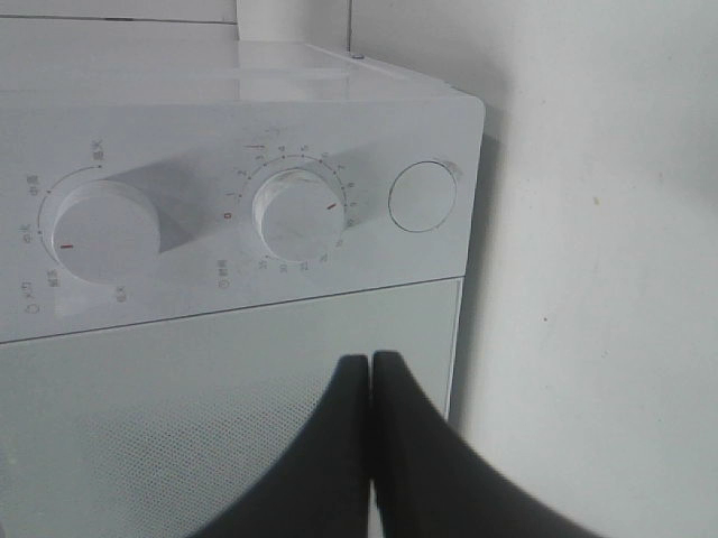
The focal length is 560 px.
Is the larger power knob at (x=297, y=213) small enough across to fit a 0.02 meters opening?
no

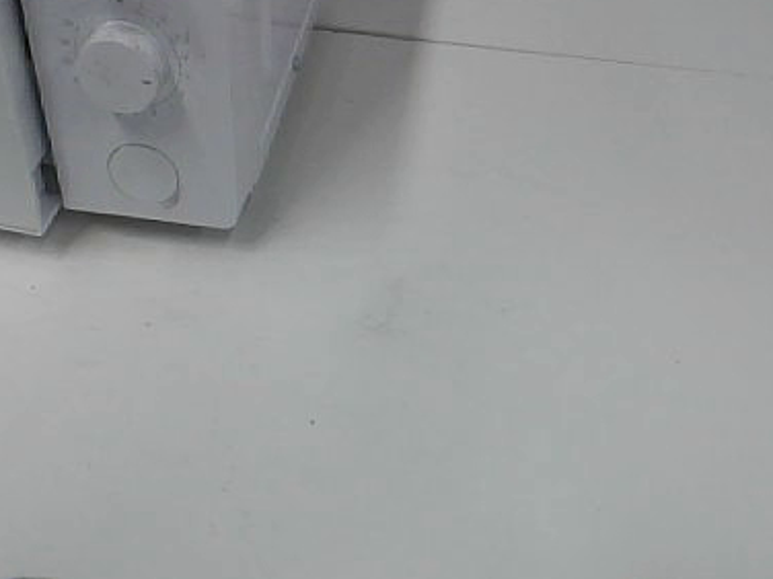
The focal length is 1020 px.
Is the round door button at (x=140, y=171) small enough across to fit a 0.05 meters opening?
yes

